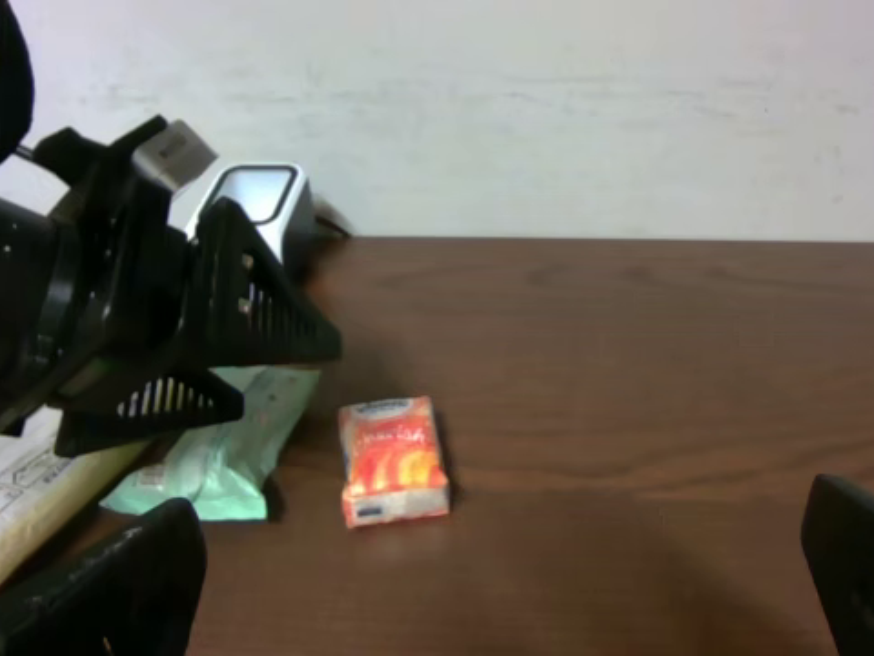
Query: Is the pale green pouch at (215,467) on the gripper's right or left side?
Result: Left
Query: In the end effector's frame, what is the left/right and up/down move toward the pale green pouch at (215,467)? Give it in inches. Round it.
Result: 5 in left; 4 in down
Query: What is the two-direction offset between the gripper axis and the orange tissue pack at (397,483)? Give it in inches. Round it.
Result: 2 in left; 5 in down
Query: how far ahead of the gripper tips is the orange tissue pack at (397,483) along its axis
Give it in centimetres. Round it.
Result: 16 cm
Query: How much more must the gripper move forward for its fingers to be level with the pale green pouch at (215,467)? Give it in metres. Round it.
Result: 0.16 m
